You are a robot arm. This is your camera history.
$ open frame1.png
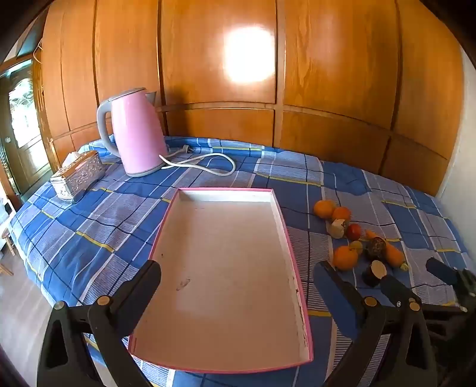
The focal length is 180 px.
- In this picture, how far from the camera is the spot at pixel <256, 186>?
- 410 millimeters
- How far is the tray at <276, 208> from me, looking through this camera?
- 305 millimeters
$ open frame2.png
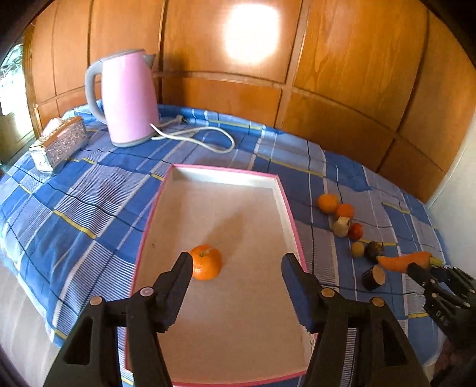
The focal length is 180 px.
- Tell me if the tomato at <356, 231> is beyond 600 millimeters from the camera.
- no
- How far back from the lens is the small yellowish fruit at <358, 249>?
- 246 millimeters
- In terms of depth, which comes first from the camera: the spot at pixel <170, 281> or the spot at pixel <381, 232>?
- the spot at pixel <170, 281>
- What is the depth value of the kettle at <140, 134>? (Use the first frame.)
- 401 millimeters
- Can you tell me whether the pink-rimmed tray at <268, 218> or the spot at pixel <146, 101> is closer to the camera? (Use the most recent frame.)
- the pink-rimmed tray at <268, 218>
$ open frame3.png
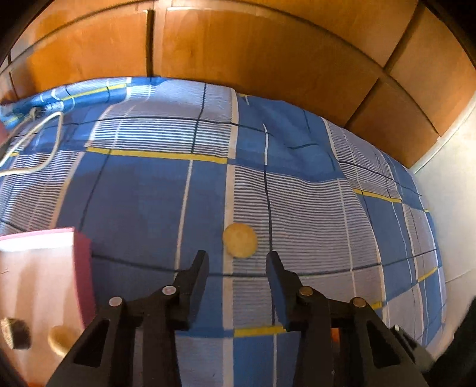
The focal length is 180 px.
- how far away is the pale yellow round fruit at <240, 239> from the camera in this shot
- 133 millimeters
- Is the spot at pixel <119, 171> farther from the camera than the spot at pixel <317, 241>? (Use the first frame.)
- yes
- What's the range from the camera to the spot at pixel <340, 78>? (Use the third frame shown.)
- 218 millimeters
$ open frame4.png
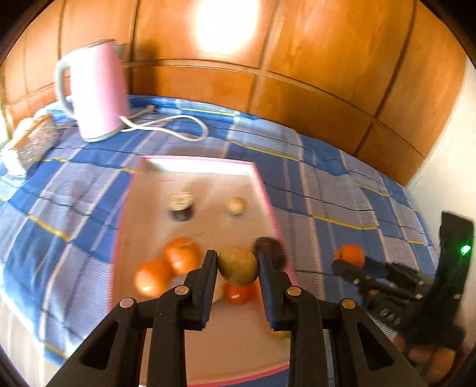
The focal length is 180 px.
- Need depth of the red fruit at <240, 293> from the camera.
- 164 millimeters
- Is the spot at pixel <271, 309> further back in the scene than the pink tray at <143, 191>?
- no
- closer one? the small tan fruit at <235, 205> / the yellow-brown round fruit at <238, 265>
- the yellow-brown round fruit
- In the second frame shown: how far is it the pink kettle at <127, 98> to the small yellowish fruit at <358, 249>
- 543 millimeters
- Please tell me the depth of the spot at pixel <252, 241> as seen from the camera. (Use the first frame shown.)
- 282 millimeters
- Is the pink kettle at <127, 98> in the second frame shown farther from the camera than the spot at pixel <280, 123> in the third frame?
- yes
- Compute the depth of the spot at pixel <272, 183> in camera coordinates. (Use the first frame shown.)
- 424 millimeters
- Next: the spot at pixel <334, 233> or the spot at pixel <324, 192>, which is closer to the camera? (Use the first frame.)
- the spot at pixel <334, 233>
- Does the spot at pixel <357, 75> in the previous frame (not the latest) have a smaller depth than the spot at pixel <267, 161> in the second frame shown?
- yes
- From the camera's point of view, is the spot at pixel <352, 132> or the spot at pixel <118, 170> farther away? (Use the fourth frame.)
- the spot at pixel <352, 132>
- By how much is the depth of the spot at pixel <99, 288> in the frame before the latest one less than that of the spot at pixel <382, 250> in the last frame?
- 163 millimeters
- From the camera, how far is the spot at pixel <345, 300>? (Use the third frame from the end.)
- 64 millimeters
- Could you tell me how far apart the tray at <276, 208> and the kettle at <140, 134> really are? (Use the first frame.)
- 385 millimeters
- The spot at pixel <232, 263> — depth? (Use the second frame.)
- 219 millimeters
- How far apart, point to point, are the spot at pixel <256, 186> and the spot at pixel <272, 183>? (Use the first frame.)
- 44 millimeters
